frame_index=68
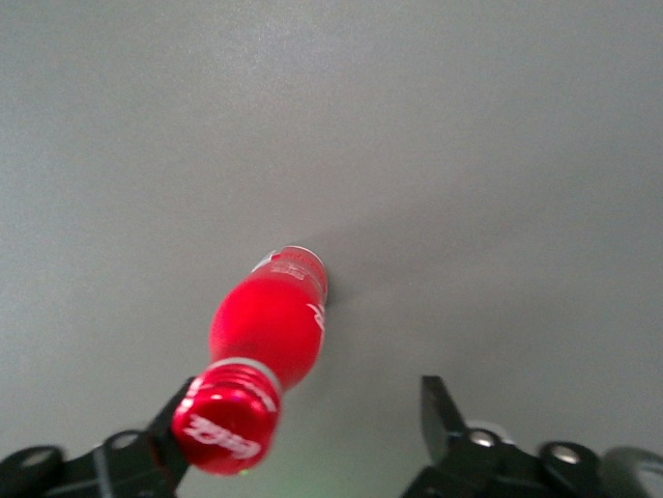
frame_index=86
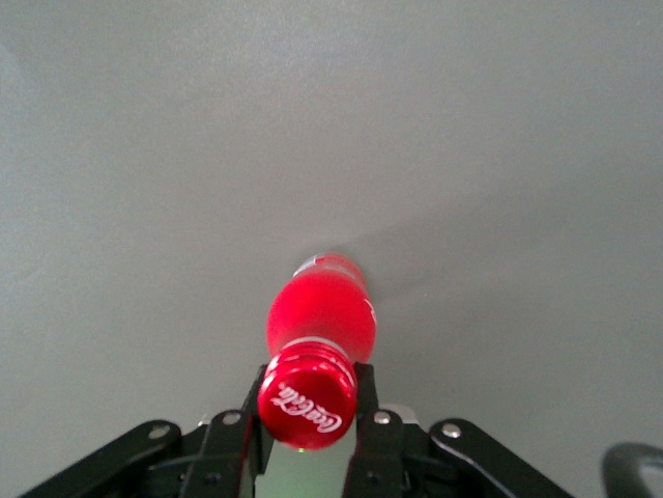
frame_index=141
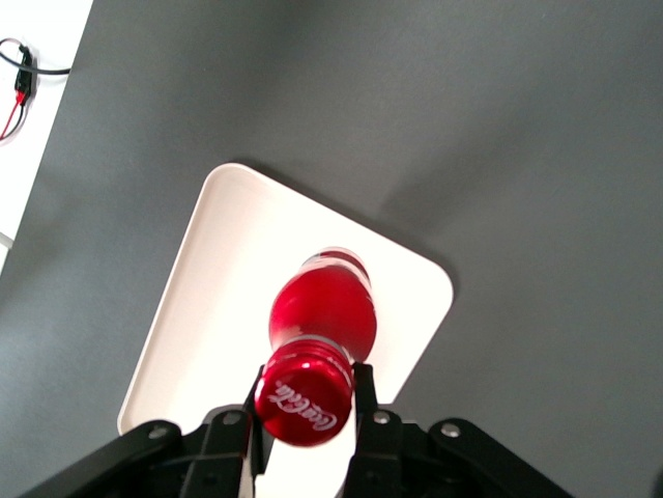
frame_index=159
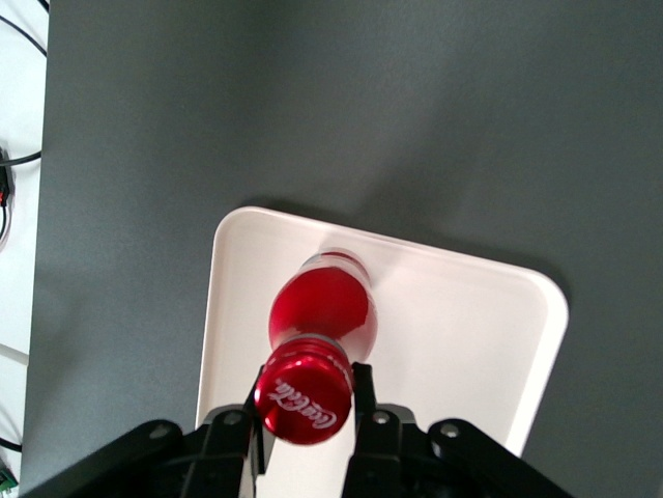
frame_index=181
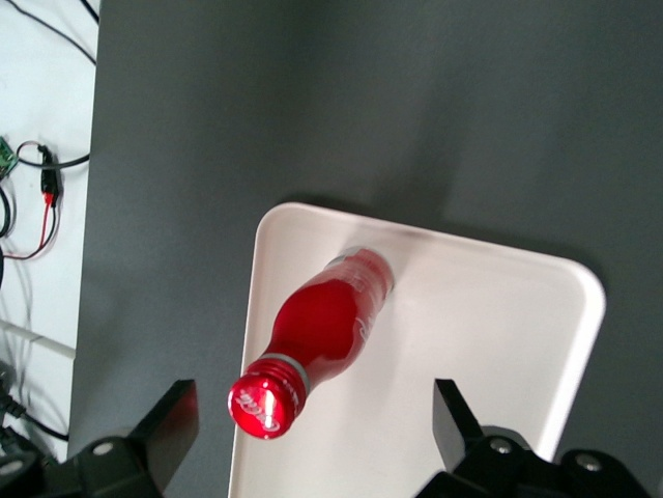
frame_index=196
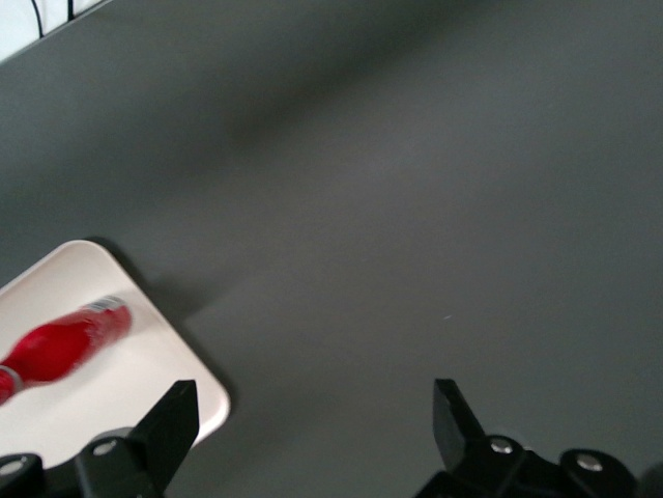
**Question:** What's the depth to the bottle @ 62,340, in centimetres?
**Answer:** 33.6 cm

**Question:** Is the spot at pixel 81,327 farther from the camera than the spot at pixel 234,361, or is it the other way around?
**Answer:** the spot at pixel 234,361

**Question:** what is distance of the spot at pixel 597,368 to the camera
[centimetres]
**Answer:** 52.3 cm

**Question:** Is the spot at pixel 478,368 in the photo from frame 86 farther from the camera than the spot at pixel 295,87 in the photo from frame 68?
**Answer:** yes

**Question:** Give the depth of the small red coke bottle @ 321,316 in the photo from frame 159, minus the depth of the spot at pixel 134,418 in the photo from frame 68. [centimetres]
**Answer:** -15.0 cm

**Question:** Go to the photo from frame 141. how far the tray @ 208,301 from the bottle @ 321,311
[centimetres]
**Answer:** 29.8 cm

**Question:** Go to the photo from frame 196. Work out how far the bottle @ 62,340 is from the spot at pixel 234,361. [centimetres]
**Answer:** 18.4 cm

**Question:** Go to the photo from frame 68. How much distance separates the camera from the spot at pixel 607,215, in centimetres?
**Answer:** 29.0 cm

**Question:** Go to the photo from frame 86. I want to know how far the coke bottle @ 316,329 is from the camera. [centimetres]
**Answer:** 15.8 cm

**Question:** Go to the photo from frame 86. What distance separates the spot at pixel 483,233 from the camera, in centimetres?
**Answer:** 31.2 cm

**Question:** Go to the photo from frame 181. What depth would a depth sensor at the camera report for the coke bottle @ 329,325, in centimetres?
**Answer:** 20.6 cm

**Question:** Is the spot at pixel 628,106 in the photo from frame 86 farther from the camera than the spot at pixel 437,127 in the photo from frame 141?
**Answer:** no

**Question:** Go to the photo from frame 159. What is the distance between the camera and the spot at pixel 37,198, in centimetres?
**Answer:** 37.7 cm

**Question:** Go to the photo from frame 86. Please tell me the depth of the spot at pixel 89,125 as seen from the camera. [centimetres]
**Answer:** 28.9 cm

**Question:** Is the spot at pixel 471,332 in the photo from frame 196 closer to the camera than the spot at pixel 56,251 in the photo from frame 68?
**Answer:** no

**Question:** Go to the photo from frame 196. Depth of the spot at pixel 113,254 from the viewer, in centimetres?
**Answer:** 44.4 cm

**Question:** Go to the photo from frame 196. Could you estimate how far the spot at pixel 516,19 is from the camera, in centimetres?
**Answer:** 46.3 cm

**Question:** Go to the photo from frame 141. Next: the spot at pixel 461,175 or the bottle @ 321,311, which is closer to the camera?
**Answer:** the bottle @ 321,311

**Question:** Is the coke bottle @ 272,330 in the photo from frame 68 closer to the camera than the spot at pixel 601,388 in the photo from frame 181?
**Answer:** yes

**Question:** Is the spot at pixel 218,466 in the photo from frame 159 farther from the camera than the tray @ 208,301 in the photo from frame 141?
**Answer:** no

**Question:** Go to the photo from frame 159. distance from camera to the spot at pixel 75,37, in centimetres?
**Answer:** 32.8 cm

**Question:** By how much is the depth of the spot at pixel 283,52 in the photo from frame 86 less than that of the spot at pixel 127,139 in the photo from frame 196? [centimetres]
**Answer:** 14.9 cm

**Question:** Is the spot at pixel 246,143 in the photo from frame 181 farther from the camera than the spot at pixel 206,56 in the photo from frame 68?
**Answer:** yes

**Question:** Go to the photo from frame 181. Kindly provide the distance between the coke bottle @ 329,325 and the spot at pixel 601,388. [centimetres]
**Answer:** 23.4 cm

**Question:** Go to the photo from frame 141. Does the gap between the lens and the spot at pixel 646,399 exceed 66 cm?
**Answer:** no

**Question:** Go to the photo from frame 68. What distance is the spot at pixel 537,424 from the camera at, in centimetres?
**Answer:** 31.6 cm

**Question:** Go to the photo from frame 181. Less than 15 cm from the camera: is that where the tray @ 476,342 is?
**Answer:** no

